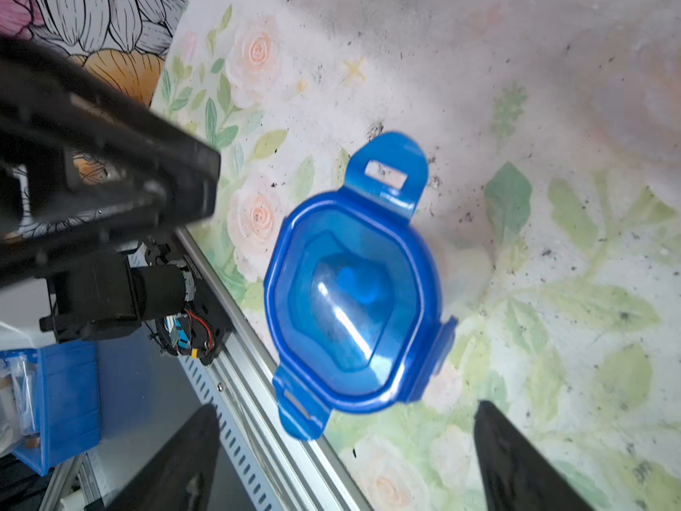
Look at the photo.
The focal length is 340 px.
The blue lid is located 5.7 centimetres from the end effector's fingertips.
